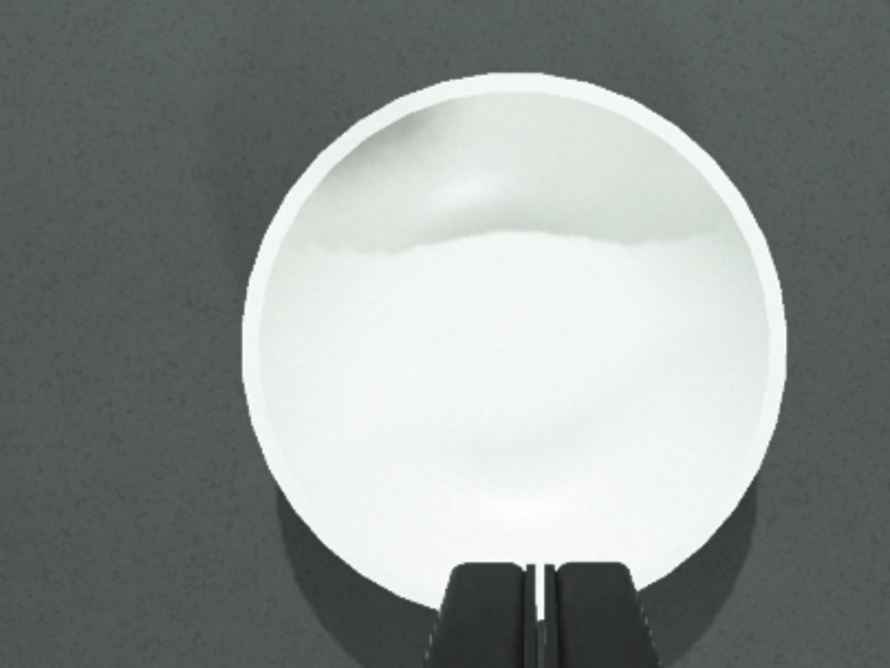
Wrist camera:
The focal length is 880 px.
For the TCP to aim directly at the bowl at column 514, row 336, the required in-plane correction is 0.5 centimeters left and 1.7 centimeters up.
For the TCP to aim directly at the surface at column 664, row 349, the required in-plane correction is 2.5 centimeters right and 1.5 centimeters up.
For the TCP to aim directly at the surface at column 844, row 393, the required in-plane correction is 6.4 centimeters right and 0.5 centimeters up.
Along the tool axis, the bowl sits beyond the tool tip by 7.5 centimeters.
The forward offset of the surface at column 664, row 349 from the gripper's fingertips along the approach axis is 7.4 centimeters.
